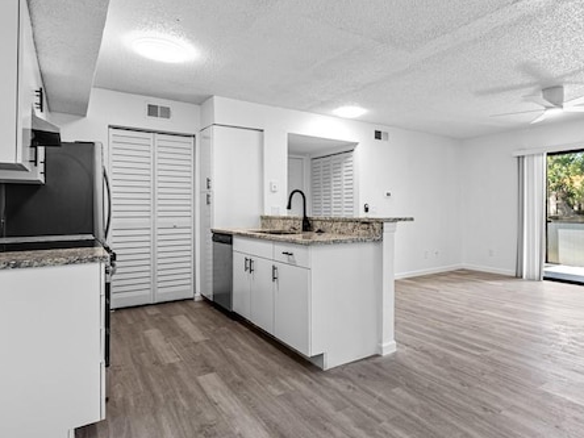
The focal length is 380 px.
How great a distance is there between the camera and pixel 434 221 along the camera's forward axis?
624cm

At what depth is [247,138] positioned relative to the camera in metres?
4.57

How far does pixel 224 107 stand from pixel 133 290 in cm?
226

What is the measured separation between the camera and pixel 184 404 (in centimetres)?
218

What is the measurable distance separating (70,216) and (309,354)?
6.94 feet

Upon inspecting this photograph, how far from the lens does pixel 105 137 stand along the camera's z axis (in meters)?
4.28

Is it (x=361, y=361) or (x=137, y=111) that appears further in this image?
(x=137, y=111)

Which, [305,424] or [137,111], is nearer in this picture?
[305,424]

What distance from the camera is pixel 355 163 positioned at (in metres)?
5.49

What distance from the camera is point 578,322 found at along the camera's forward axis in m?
3.28

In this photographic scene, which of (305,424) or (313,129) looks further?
(313,129)

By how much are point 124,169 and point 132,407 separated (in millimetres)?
2840

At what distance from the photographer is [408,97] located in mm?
4223

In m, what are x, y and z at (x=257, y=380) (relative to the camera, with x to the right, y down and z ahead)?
(-0.20, 1.01, 2.42)

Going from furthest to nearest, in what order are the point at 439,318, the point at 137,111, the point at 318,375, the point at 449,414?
the point at 137,111 > the point at 439,318 > the point at 318,375 > the point at 449,414

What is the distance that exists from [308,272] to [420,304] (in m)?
2.24

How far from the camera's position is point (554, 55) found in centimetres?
284

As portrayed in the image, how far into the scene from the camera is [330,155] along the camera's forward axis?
20.0 ft

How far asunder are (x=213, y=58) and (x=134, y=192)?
187 centimetres

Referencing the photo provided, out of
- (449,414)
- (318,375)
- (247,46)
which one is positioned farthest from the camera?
(247,46)

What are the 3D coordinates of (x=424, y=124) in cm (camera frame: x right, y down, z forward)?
(203, -145, 551)

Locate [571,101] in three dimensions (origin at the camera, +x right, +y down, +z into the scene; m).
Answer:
(2.88, -1.21, 3.50)

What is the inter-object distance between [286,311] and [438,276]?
3930mm
